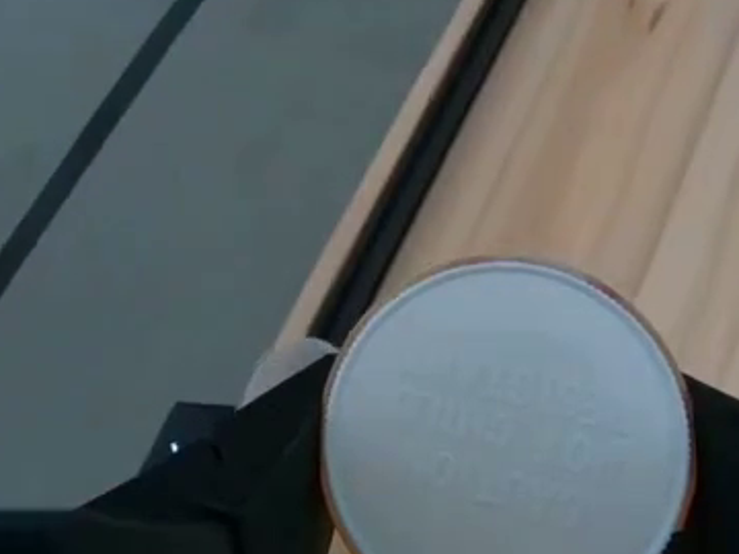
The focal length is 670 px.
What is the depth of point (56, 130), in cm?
149.9
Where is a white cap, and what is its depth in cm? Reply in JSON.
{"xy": [506, 433], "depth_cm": 8.1}
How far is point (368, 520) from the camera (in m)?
0.08
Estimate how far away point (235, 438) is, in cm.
7.5
